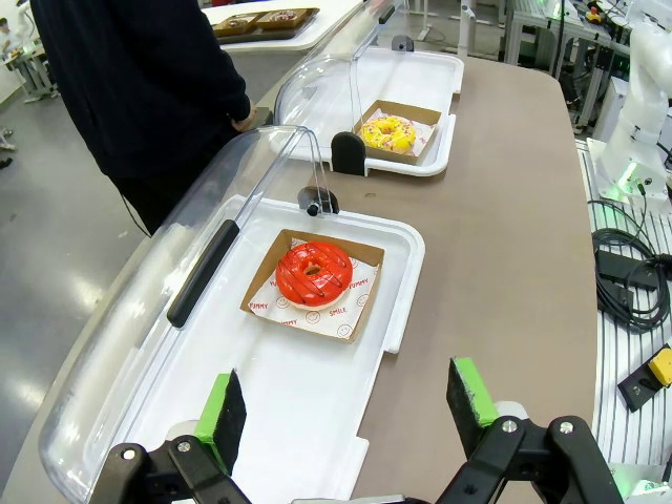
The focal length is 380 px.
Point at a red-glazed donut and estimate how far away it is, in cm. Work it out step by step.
Pixel: (313, 273)
Edges: (276, 274), (352, 274)
Apparent span = 352 − 276 = 76 px
Real span ≈ 9.1 cm
Depth = focal length × real span / apparent span = 380 × 9.1 / 76 = 45.5 cm
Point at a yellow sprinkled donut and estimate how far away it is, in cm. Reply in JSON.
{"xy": [391, 133], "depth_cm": 61.3}
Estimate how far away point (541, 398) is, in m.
0.368
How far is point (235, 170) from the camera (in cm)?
36.8
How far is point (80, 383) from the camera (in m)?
0.243
